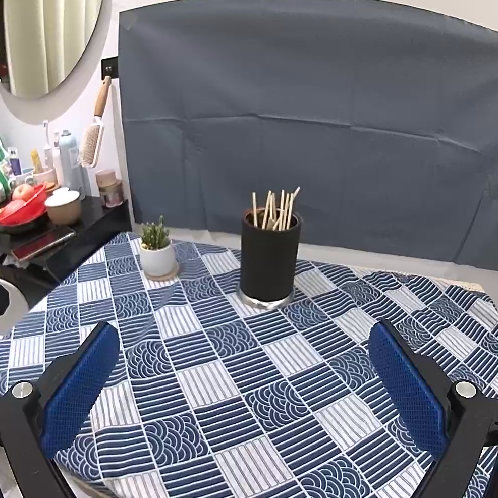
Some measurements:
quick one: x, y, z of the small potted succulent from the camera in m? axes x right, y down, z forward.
-0.168, 0.037, 0.623
